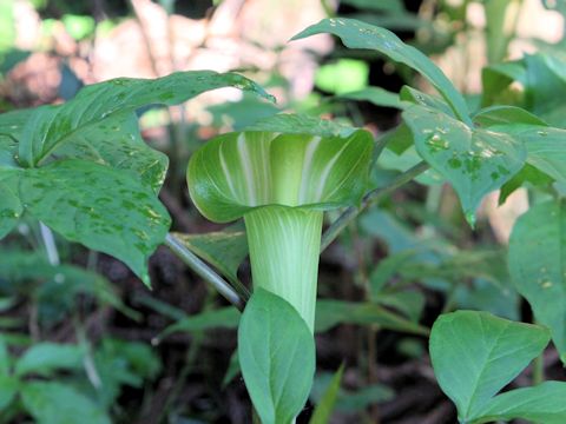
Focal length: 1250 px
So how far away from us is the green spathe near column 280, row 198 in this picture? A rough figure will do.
53 centimeters
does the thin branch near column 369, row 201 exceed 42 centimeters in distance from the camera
yep
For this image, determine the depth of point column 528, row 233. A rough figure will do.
67 centimeters
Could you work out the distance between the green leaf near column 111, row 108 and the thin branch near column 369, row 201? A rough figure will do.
12 centimeters
